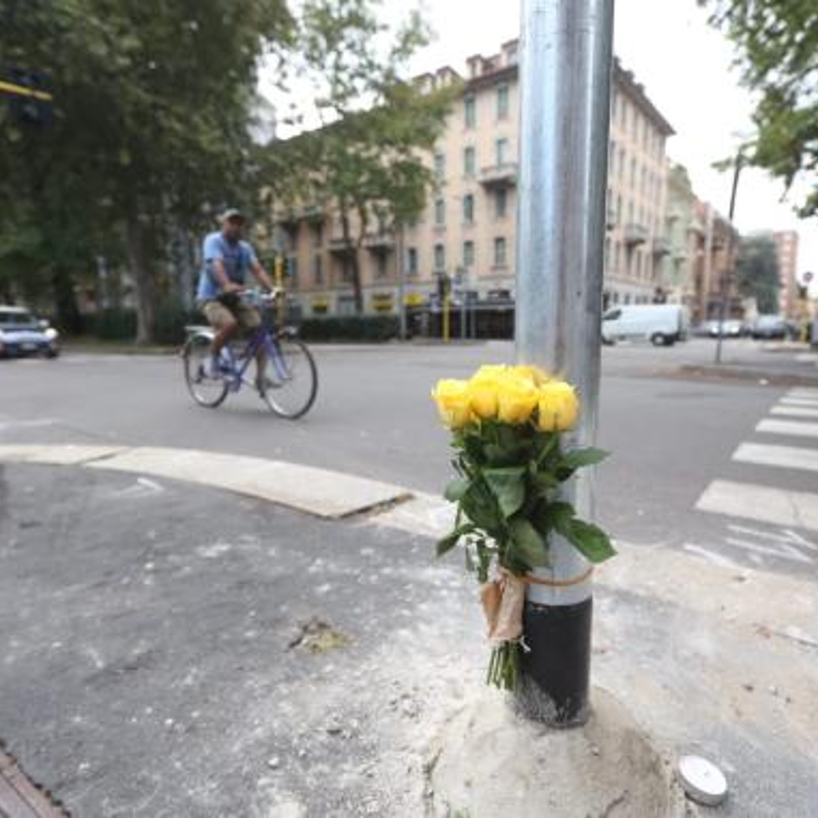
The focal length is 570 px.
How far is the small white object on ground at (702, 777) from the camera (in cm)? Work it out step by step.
Edge pixels: (702, 756), (702, 805)
Actual size ≈ 11.8 cm
Apparent size = 805 - 756 = 49 px
Distance from the camera = focal length × actual size / apparent size = 570 × 11.8 / 49 = 137.3 cm
